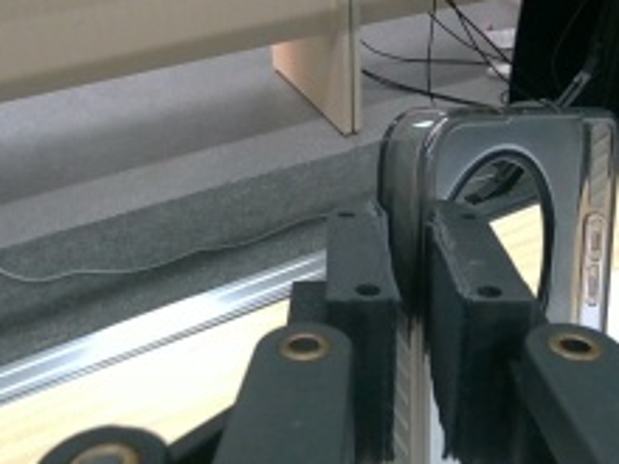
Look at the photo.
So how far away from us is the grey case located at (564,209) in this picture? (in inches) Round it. 5 in
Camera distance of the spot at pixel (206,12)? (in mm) 1471 mm
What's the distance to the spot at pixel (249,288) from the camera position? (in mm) 1349 mm
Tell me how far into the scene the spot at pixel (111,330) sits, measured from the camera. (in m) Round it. 1.29 m
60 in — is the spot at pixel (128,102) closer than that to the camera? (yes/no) no
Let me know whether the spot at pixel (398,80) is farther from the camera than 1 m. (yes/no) yes
